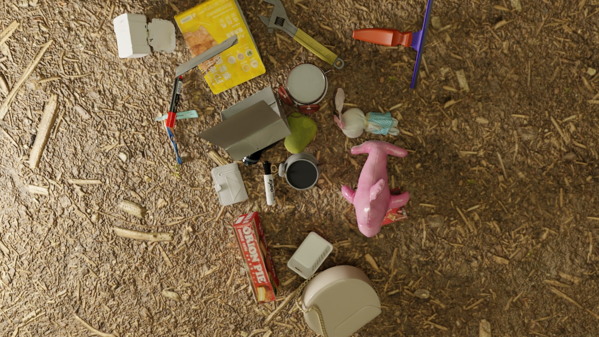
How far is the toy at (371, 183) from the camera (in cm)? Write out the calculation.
Edge pixels: (372, 140), (372, 237)
True size parallel to the image plane ≈ 25.8 cm
Size in the image = 237 - 140 = 97 px
Focal length ≈ 430 px
Depth = focal length × true size / size in the image = 430 × 25.8 / 97 = 114.4 cm
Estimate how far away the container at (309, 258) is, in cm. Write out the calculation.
Edge pixels: (323, 238), (296, 273)
True size parallel to the image plane ≈ 12.8 cm
Size in the image = √((323 - 296)² + (273 - 238)²) = 44 px
Depth = focal length × true size / size in the image = 430 × 12.8 / 44 = 125.1 cm
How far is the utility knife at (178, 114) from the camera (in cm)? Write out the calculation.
Edge pixels: (154, 118), (198, 114)
True size parallel to the image plane ≈ 12.4 cm
Size in the image = √((198 - 154)² + (118 - 114)²) = 44 px
Depth = focal length × true size / size in the image = 430 × 12.4 / 44 = 121.2 cm
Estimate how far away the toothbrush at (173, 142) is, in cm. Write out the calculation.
Edge pixels: (165, 120), (180, 164)
True size parallel to the image plane ≈ 13.3 cm
Size in the image = √((180 - 165)² + (164 - 120)²) = 46 px
Depth = focal length × true size / size in the image = 430 × 13.3 / 46 = 124.3 cm
